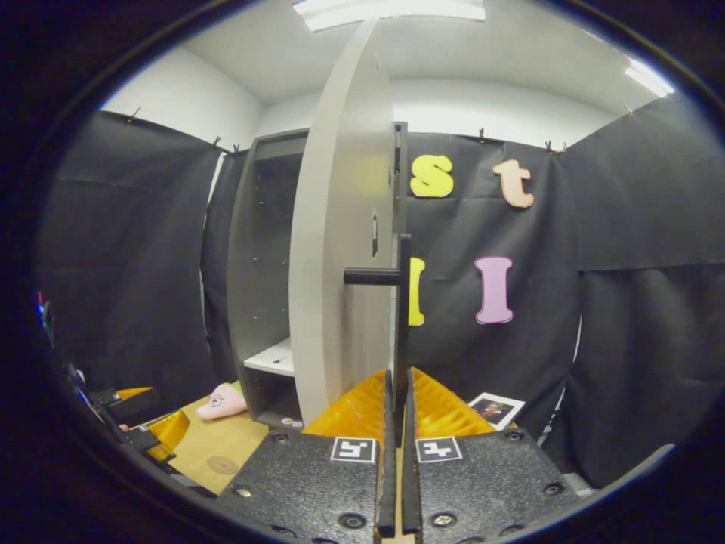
Quick one: depth of the point at 515,225?
Answer:
Somewhere near 0.745 metres.
Of the two, the point at 451,425 and the point at 461,192, which one is farther back?
Answer:
The point at 461,192 is further away.
Checking: how far is the point at 209,177 from my camera right now?
Answer:
Its depth is about 0.904 metres.
Please estimate how far the point at 534,407 lies from the point at 445,245.
Answer:
It's about 0.819 metres.
